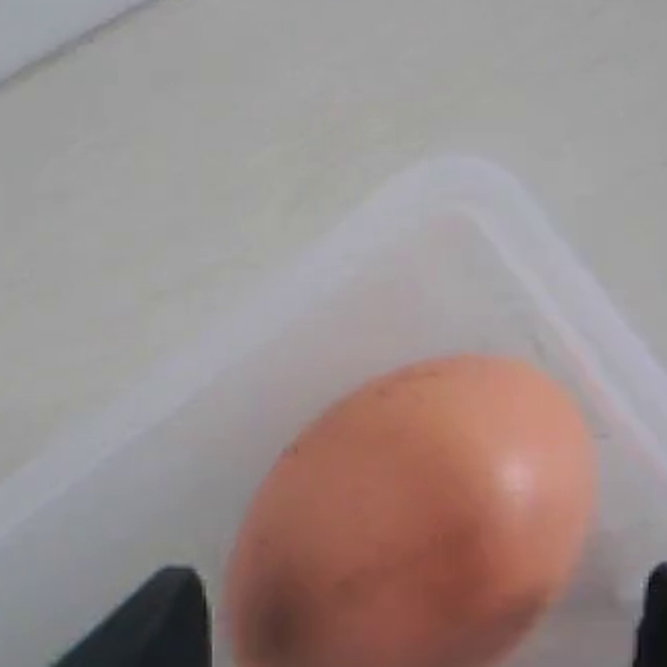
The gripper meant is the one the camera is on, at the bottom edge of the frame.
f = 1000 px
- Are my finger tips less than 4 cm off from the brown egg?
A: No
B: Yes
- B
